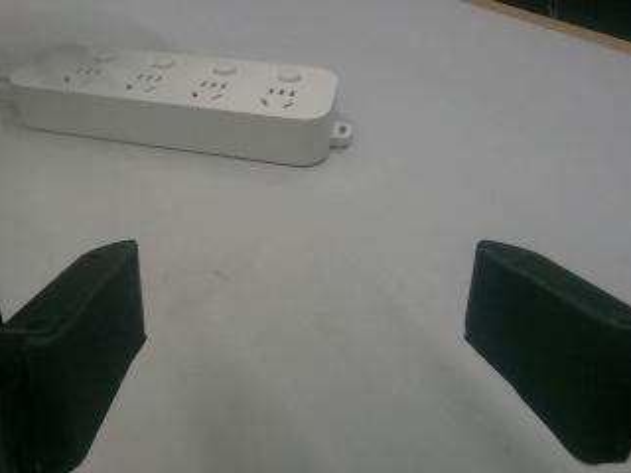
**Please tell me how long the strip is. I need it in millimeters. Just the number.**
215

